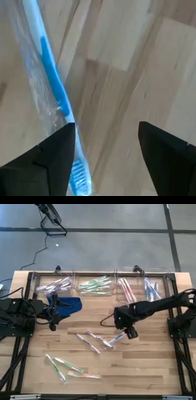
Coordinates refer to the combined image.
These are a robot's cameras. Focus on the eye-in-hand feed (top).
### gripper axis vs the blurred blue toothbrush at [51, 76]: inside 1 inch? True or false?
False.

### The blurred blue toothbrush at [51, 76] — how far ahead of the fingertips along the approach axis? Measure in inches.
1.5 inches.

